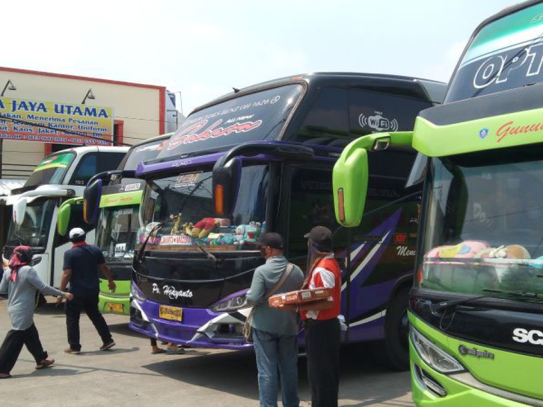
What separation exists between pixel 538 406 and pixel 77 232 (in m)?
7.68

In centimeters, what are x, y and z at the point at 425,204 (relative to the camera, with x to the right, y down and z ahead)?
(111, 1, 491)

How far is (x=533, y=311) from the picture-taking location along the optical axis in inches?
151

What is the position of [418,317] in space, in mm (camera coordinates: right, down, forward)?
(995, 773, 4615)

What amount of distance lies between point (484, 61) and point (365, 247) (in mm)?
3208

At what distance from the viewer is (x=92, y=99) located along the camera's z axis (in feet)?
81.2

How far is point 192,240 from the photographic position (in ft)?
25.1

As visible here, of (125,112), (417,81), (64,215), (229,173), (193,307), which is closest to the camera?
(229,173)

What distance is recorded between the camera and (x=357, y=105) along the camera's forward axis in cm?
824

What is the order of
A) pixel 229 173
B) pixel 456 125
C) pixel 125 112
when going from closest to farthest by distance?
pixel 456 125
pixel 229 173
pixel 125 112

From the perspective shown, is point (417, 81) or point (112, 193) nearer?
point (417, 81)

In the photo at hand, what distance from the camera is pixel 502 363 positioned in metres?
3.89

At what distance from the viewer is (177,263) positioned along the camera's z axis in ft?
25.3

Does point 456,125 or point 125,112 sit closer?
point 456,125

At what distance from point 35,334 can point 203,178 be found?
3.13 meters

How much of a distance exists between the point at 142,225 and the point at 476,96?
4.98m

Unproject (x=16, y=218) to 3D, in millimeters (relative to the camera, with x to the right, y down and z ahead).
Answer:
(-5321, 312, 14126)

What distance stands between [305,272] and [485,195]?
128 inches

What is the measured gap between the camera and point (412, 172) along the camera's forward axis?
540 centimetres

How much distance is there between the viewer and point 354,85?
8.25 metres

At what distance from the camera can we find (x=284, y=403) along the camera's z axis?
20.3 feet

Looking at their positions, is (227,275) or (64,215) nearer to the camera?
(227,275)

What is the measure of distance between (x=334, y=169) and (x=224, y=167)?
69.0 inches
